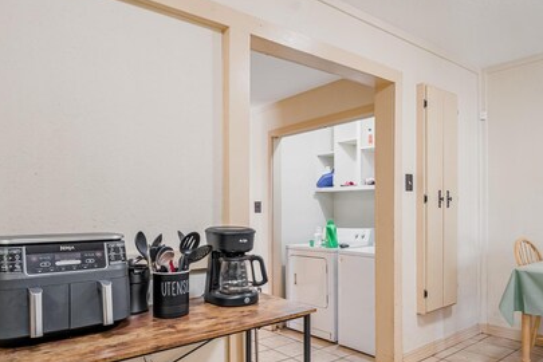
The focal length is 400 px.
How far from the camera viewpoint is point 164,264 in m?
1.54

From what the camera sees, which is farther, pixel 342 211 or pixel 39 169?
pixel 342 211

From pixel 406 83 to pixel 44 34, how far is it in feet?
7.36

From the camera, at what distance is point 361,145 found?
4.09m

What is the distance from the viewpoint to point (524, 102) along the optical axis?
3.26m

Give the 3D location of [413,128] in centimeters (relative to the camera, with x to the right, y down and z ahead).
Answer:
(108, -40, 290)

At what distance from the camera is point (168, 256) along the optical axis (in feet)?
5.19

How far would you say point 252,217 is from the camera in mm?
4270

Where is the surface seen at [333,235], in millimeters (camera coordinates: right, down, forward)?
(587, 510, 3622)

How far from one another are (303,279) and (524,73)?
8.84 feet

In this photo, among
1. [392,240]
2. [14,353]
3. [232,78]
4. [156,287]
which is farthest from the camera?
[392,240]

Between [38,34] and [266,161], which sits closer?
[38,34]

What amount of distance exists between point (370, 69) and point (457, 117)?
3.86 ft

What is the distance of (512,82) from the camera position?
3357mm

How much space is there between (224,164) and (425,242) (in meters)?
1.72

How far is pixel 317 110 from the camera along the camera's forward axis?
3.73 metres

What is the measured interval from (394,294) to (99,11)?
233 cm

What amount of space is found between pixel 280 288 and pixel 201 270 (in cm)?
241

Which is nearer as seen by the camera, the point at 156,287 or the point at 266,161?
the point at 156,287

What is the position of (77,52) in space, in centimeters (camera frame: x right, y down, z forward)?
(-74, -49, 166)

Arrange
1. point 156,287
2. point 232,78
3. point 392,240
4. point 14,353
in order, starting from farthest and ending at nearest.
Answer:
point 392,240 > point 232,78 > point 156,287 > point 14,353

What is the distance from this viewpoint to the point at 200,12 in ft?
6.24

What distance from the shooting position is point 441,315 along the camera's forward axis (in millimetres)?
3065
